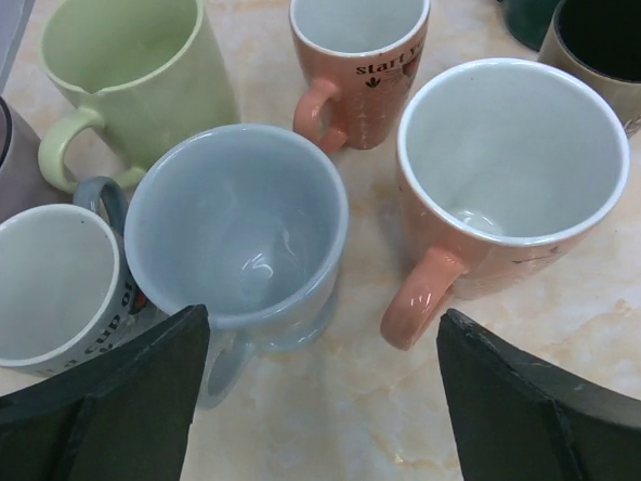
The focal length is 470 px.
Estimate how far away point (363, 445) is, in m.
0.229
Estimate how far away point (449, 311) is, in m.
0.144
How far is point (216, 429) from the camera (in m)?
0.239
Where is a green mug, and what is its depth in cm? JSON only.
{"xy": [130, 53], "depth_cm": 27.5}
